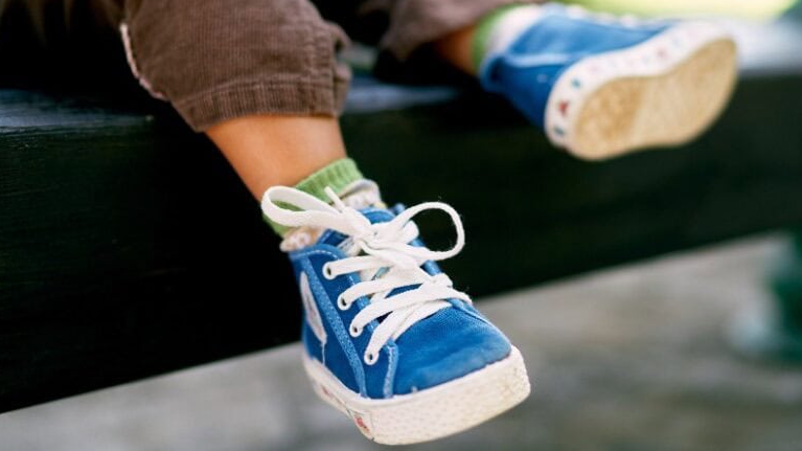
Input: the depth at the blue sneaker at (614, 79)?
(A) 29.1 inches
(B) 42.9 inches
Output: A
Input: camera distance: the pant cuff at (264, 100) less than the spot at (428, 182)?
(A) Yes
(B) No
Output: A
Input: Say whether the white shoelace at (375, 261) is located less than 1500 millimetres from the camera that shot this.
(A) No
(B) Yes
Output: B
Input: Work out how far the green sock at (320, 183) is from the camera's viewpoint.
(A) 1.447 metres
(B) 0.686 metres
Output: B
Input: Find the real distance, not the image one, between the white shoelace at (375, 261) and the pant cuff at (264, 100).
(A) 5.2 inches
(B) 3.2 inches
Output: B
